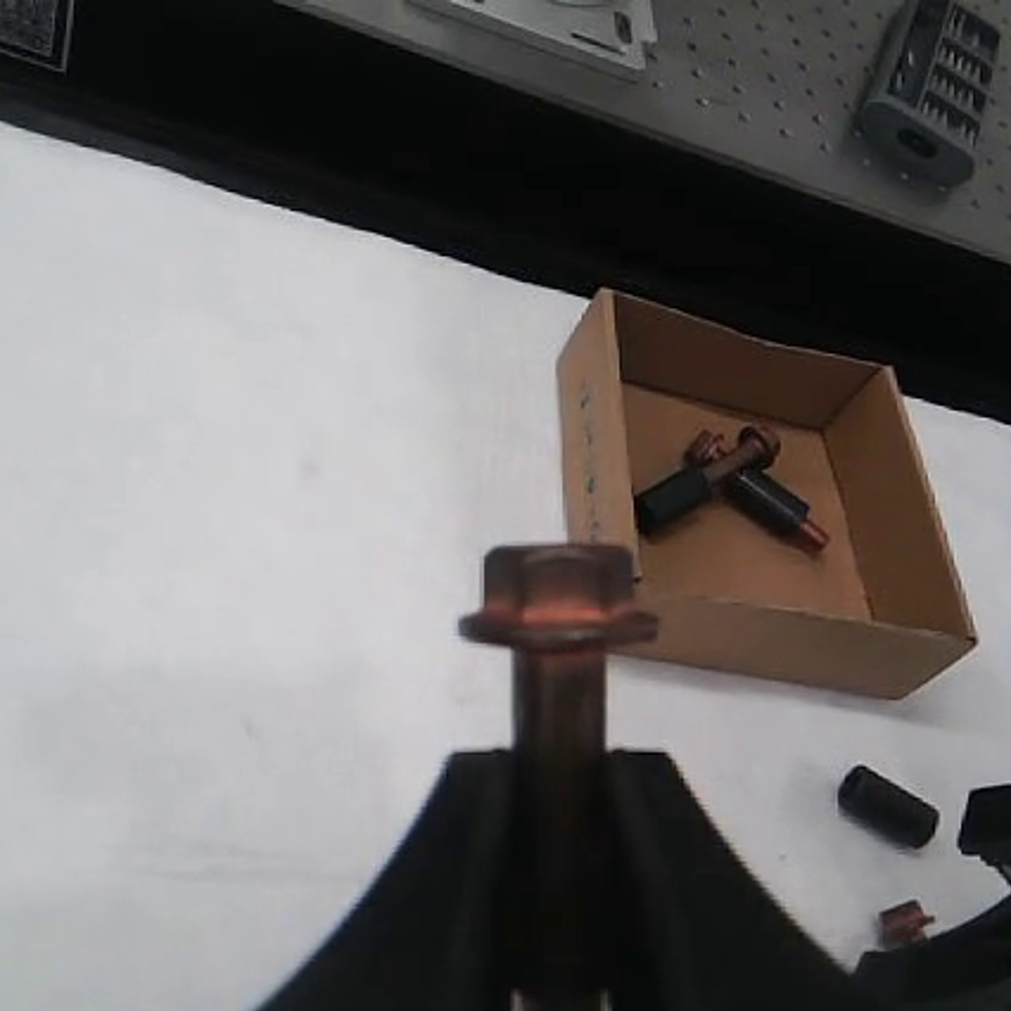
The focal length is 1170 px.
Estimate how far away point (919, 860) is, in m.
0.444
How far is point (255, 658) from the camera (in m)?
0.383
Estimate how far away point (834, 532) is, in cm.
52.4
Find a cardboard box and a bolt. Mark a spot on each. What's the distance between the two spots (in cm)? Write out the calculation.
Cardboard box: at (857, 452), depth ≈ 53.1 cm
Bolt: at (556, 606), depth ≈ 10.9 cm
Gap in the image plane ≈ 14.6 cm
Depth gap = 53.1 − 10.9 = 42.2 cm
Total distance = √(gap in the image plane² + depth gap²) = √(14.6² + 42.2²) = 44.7 cm
